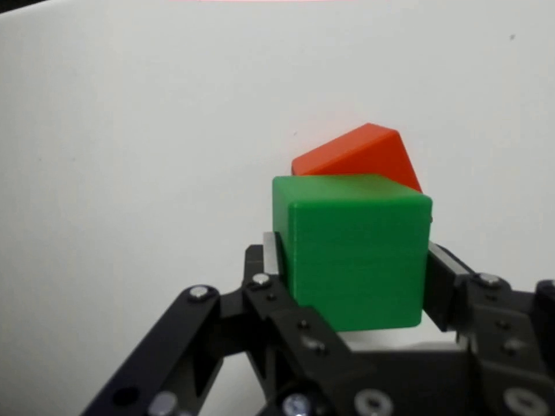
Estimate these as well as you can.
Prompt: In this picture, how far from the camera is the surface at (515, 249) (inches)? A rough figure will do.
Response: 10 inches from the camera.

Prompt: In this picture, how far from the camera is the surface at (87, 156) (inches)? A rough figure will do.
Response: 9 inches from the camera.

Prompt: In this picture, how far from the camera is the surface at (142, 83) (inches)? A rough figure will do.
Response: 8 inches from the camera.

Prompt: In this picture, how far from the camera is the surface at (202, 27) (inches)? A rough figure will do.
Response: 8 inches from the camera.

